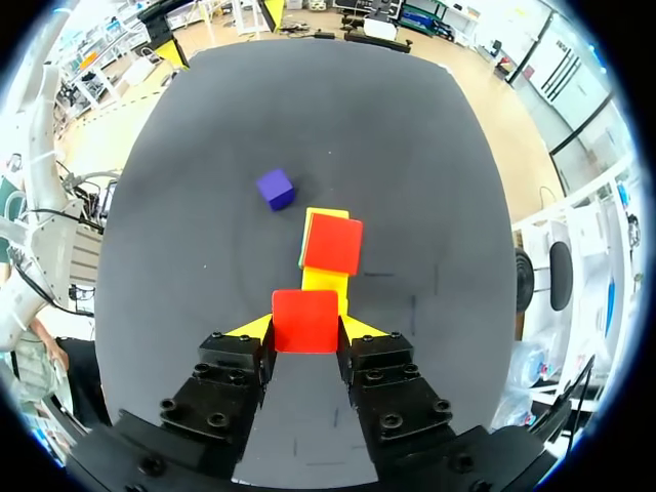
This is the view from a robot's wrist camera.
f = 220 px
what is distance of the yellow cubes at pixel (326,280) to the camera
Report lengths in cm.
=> 14.1
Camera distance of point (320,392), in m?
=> 0.195
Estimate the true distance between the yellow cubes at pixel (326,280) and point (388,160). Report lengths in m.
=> 0.205
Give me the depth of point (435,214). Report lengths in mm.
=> 249
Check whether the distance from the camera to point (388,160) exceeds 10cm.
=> Yes
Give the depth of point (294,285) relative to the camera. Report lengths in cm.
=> 22.4
